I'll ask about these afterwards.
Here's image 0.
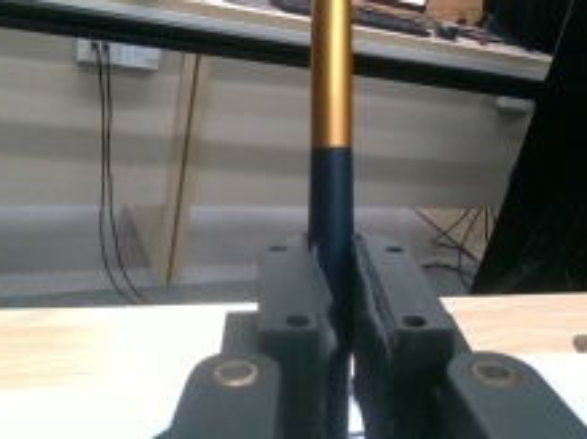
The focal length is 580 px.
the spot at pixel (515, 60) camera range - 1.71 m
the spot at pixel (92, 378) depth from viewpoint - 0.32 m
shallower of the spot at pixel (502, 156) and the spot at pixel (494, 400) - the spot at pixel (494, 400)
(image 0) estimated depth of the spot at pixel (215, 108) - 1.43 m
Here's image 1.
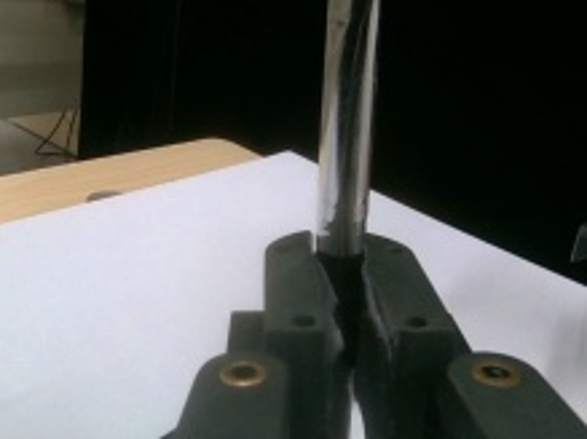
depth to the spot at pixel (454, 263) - 0.53 m
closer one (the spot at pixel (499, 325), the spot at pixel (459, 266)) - the spot at pixel (499, 325)
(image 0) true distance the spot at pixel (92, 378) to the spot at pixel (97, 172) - 1.11 m
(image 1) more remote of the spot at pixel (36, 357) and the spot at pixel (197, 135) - the spot at pixel (197, 135)
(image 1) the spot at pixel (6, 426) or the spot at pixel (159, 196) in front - the spot at pixel (6, 426)
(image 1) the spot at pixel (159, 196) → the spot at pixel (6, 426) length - 0.28 m
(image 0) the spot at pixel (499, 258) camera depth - 1.52 m
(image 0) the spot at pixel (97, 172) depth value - 1.36 m
